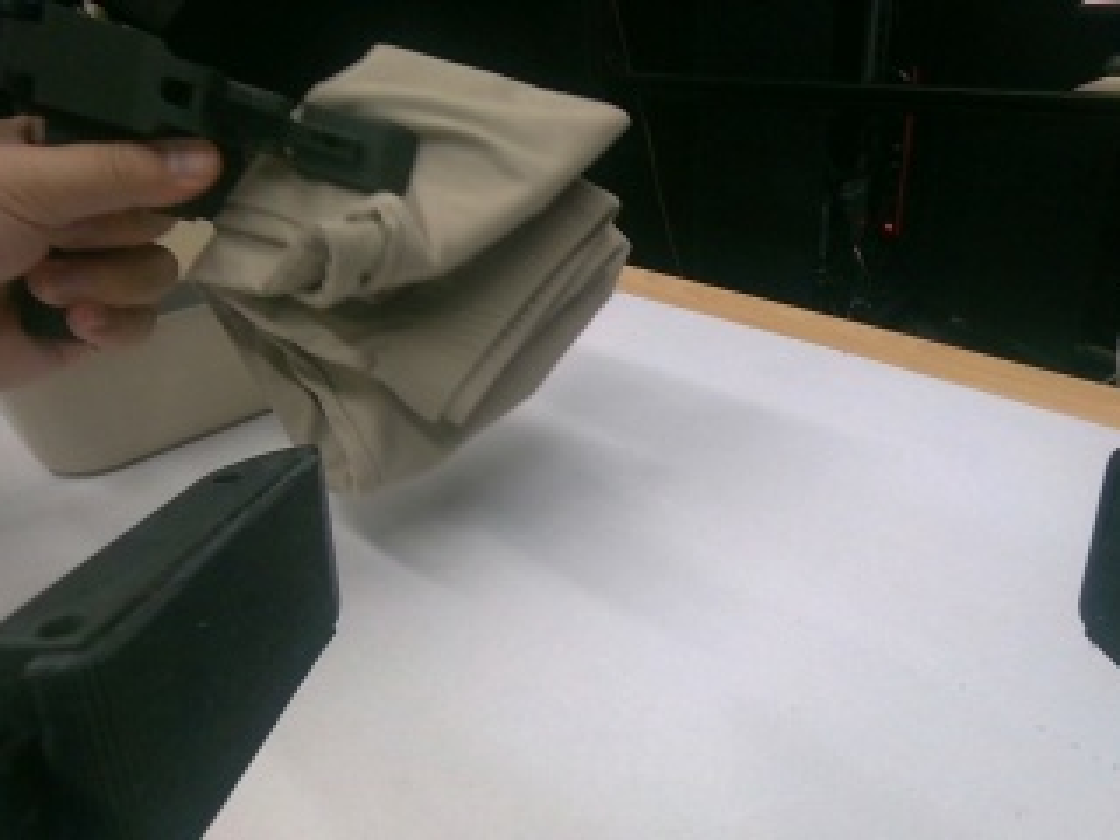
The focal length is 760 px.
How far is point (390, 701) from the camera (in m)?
0.25
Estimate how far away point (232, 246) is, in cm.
27.1
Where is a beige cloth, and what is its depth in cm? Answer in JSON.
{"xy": [404, 306], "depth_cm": 27.7}
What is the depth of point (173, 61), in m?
0.23
